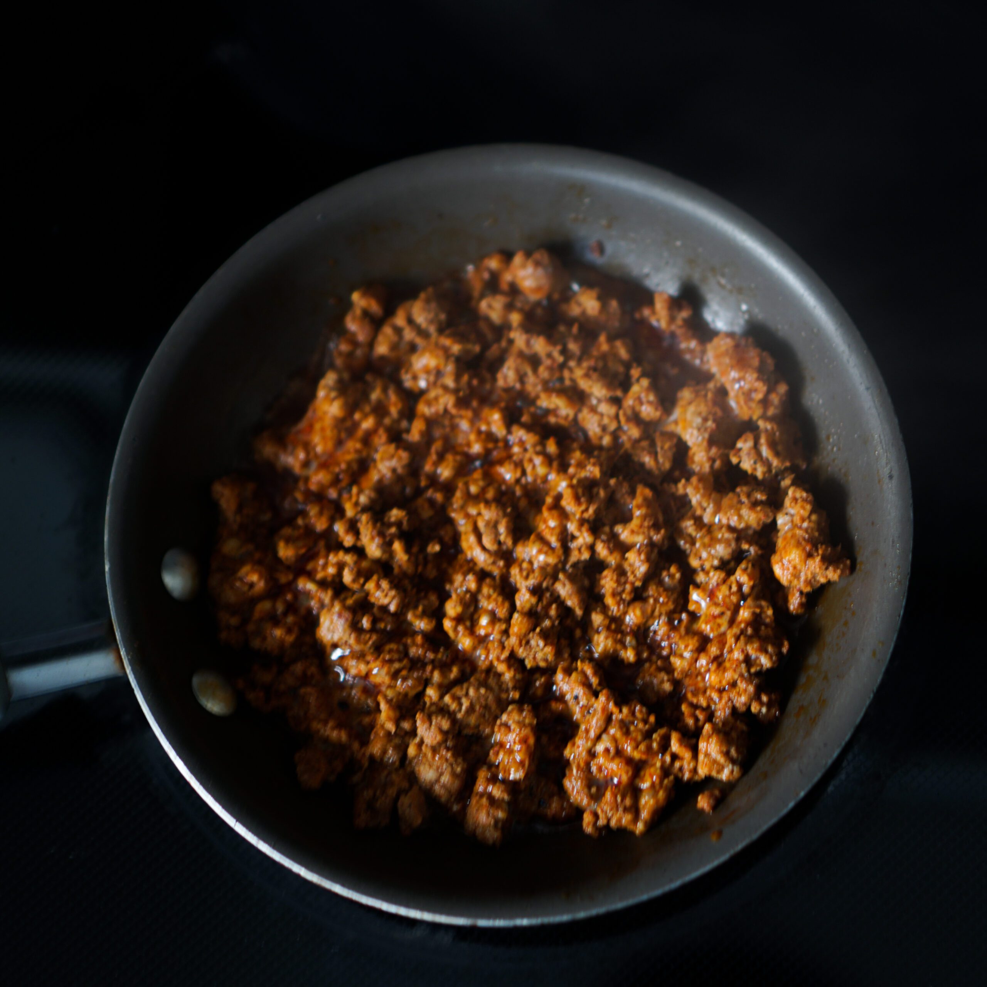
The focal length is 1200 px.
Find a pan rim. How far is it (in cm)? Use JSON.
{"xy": [560, 168], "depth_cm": 39.3}
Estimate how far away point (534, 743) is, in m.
0.37
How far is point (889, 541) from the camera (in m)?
0.35
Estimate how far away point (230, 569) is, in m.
0.39
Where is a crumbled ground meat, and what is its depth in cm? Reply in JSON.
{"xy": [525, 556], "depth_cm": 38.4}
